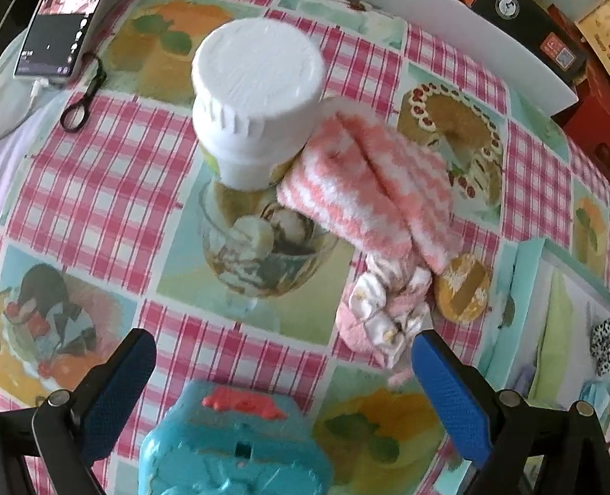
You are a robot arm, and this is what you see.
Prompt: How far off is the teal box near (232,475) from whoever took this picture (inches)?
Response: 3.7

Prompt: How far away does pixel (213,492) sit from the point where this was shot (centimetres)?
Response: 9.1

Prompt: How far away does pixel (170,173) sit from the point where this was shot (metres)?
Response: 0.186

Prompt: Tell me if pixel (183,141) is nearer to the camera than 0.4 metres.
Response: yes

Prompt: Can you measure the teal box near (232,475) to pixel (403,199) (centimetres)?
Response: 16.0

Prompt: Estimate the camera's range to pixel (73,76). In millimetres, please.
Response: 169

